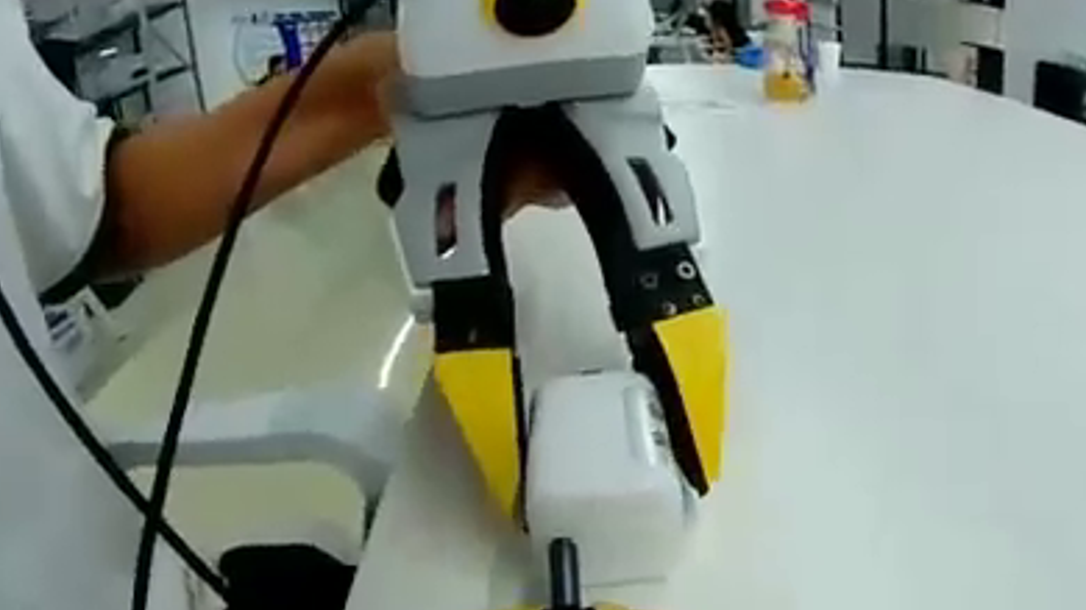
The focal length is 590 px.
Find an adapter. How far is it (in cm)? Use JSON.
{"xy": [605, 469], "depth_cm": 13.3}
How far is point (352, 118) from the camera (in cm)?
24.0
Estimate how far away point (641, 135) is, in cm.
18.3
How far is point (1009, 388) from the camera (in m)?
0.186
